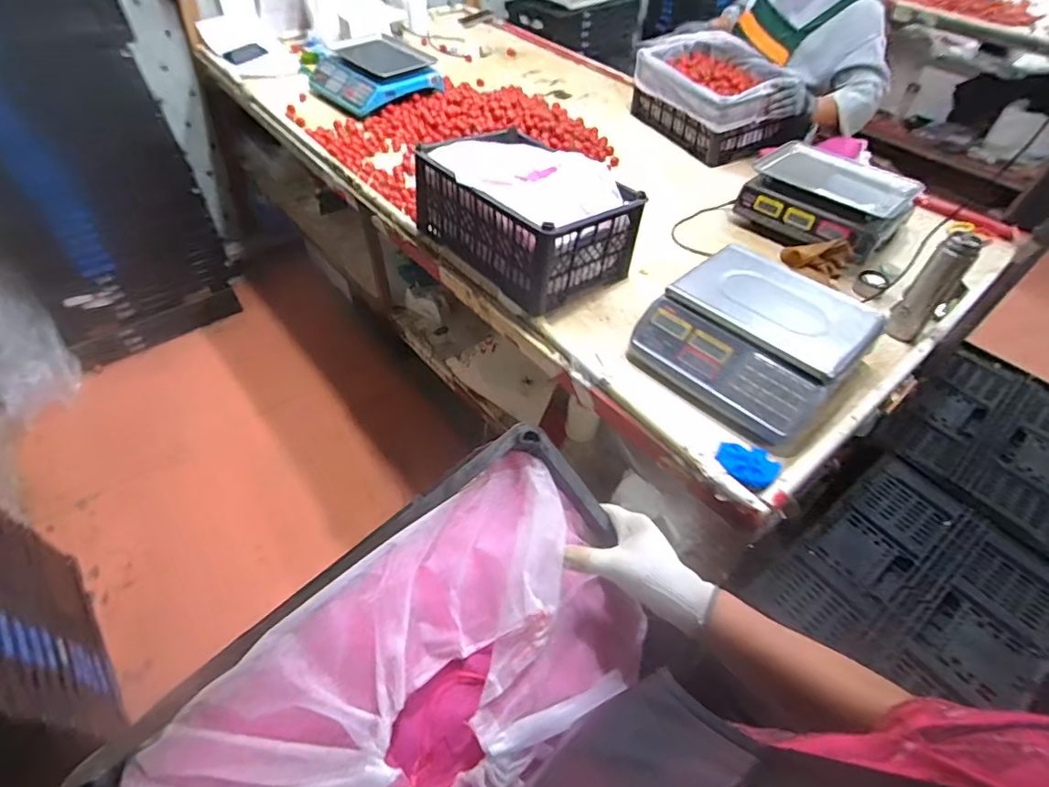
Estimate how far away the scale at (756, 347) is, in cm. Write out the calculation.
Opposite edges: (665, 287), (836, 392)
Physical span ≈ 35.5 cm
Span in the image = √((836 - 665)² + (392 - 287)²) = 201 px
Focal length ≈ 530 px
Distance = focal length · physical span / span in the image = 530 · 35.5 / 201 = 93.6 cm
